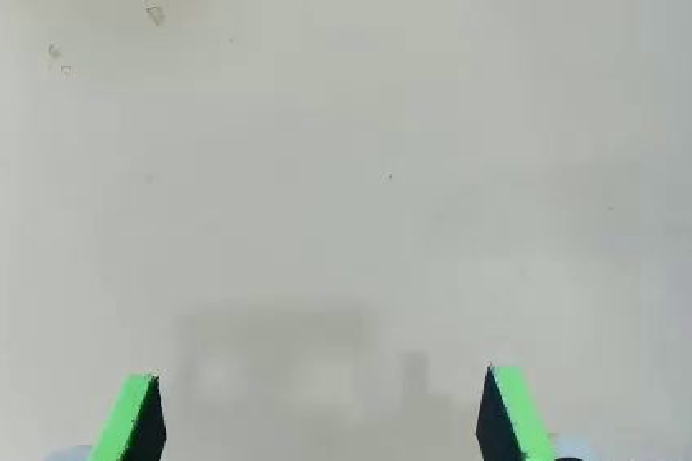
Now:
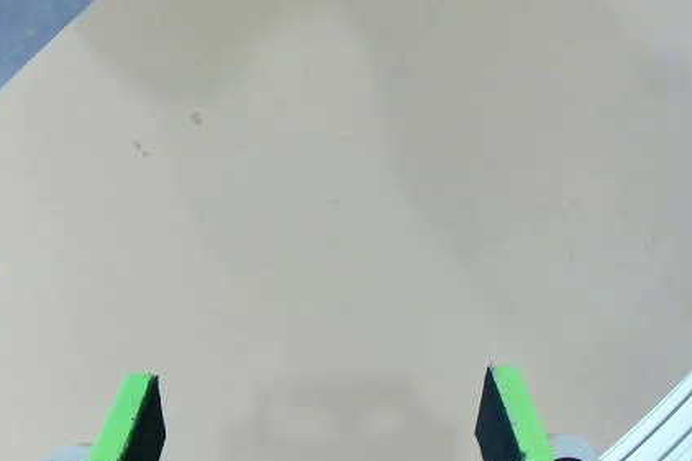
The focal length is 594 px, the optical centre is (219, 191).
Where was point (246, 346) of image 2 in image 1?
[214, 415]
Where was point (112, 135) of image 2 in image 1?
[18, 34]
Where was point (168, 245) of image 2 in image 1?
[89, 223]
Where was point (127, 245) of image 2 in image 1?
[22, 216]
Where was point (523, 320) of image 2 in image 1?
[672, 401]
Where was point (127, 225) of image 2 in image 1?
[25, 183]
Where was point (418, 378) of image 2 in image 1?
out of view
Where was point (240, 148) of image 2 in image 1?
[227, 66]
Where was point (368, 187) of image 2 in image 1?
[451, 156]
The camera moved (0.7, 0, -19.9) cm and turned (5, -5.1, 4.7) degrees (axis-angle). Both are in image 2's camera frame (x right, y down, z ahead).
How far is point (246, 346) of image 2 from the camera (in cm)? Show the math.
Match in image 1: (214, 415)
Lens distortion: too large to triangulate
Depth by eye ~ 42.7 cm
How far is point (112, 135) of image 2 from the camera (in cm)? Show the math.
Match in image 1: (18, 34)
Lens distortion: too large to triangulate
Depth by eye ~ 51.4 cm
